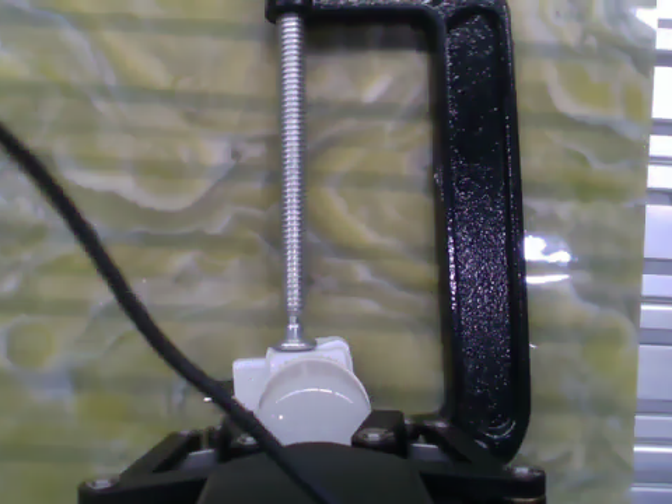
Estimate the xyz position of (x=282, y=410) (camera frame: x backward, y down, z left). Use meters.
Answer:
(-0.217, 0.054, 0.018)

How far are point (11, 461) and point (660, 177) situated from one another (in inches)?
15.20

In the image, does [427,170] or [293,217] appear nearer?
[293,217]

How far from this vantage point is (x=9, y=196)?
341mm

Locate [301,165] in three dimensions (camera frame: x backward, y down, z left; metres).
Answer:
(-0.330, -0.045, 0.018)

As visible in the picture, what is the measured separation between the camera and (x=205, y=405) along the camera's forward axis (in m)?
0.343

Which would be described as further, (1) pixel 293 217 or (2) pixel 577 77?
(2) pixel 577 77

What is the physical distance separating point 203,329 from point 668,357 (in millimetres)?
256

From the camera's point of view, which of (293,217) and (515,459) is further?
(515,459)

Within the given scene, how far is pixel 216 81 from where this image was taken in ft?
1.136

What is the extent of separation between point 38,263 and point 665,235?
345mm

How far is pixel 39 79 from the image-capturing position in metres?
0.343

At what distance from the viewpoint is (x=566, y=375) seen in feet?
1.149

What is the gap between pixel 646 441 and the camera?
35.4cm

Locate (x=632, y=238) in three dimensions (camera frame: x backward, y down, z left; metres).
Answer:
(-0.353, -0.007, -0.163)

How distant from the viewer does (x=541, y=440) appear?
34.9 centimetres

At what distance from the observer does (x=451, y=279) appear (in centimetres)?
33.7

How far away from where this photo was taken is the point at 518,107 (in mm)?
351

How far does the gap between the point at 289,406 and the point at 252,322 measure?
5.19 inches

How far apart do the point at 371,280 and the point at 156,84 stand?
0.160 meters

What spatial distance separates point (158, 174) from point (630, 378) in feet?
0.924
